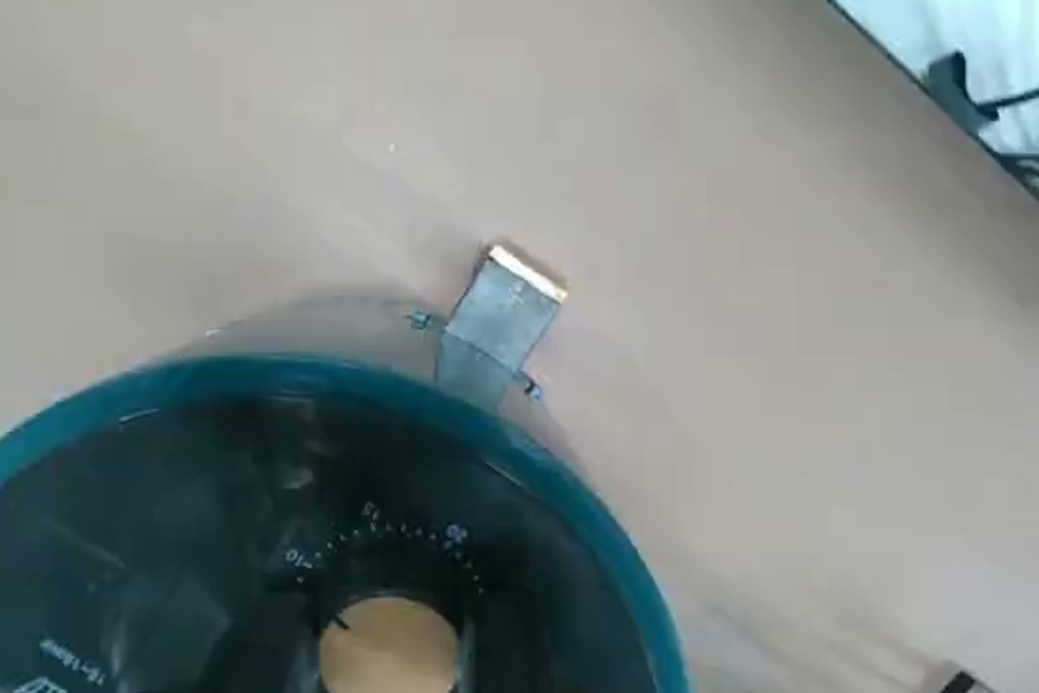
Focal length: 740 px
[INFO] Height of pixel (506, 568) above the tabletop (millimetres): 261
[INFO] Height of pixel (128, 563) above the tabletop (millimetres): 260
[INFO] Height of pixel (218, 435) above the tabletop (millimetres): 260
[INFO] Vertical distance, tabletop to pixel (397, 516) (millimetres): 261
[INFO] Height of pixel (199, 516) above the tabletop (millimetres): 260
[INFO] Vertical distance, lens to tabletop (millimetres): 424
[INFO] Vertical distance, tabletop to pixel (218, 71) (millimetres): 0
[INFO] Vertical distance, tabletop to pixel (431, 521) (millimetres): 261
